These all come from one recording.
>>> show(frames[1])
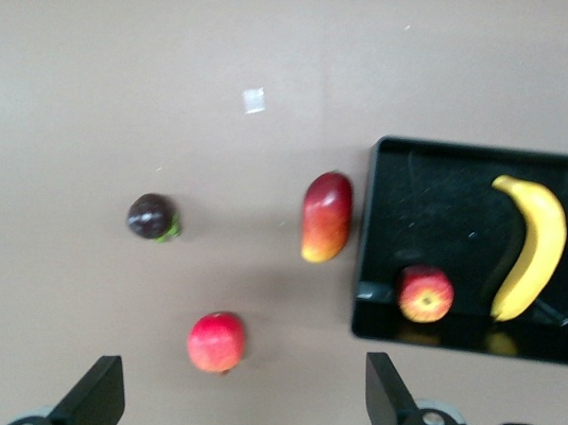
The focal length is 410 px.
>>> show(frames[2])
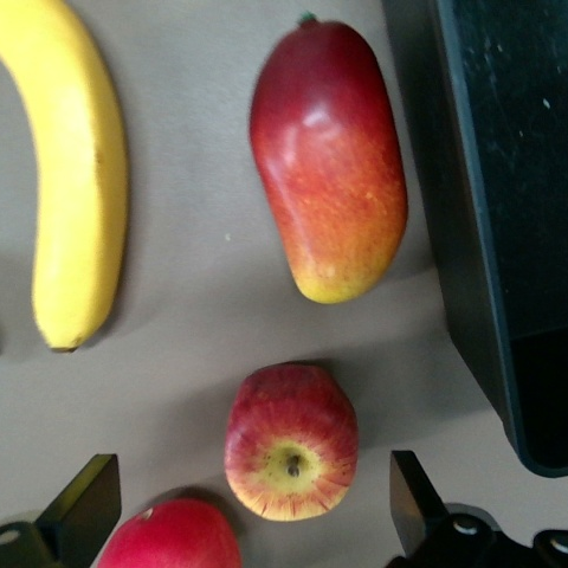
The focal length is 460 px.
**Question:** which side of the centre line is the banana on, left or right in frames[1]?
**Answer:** Right.

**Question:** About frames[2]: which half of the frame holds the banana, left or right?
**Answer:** Left.

